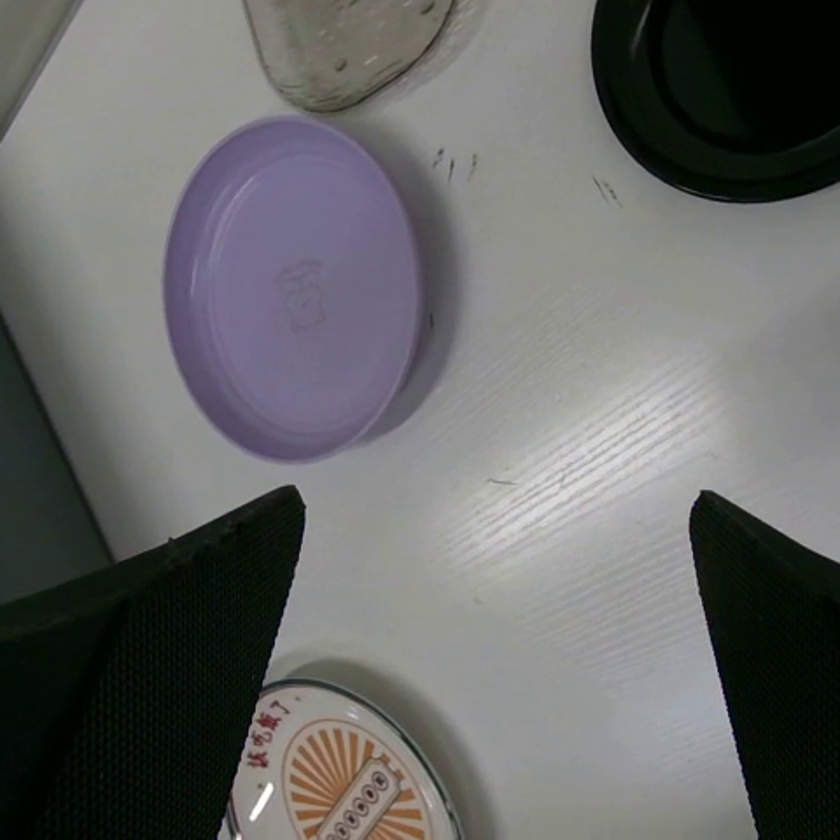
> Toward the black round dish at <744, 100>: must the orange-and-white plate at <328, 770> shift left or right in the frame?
Right.
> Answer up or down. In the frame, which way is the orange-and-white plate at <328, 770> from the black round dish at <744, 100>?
Down.
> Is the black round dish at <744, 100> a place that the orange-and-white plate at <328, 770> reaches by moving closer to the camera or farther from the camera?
Closer.
